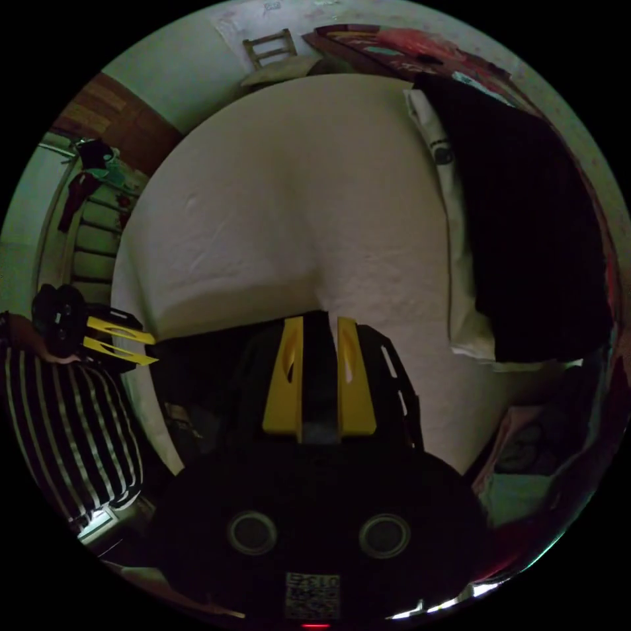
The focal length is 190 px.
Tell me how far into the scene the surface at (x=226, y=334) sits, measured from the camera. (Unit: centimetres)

~24 centimeters

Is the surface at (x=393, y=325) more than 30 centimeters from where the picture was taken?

No

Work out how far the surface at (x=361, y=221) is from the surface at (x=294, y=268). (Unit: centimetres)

~11 centimeters

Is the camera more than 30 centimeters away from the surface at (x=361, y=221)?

No

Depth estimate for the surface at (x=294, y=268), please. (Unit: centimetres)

~24 centimeters

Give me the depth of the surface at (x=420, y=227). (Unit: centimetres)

~21 centimeters

